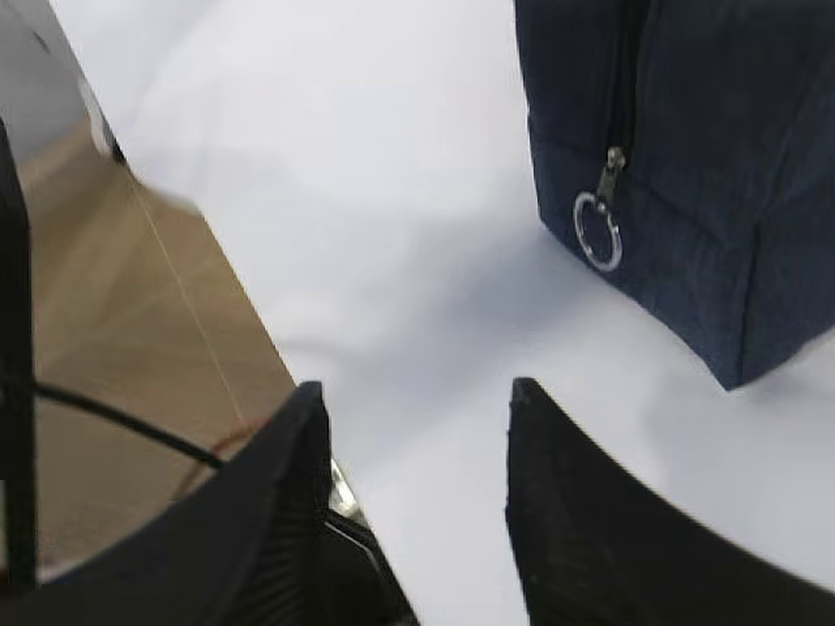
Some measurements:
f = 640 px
### Please report the left/right offset of the bag at pixel (703, 171) from the gripper.
1: right by 88 mm
2: left by 88 mm
1

### Still short of the bag at pixel (703, 171) after the jaws advance 70 mm straight ahead?
1: Yes
2: No
1

### How far above or below the gripper's pointing line does the bag at pixel (703, 171) sit in the in-hand camera?
1: up by 26 mm
2: down by 26 mm
1

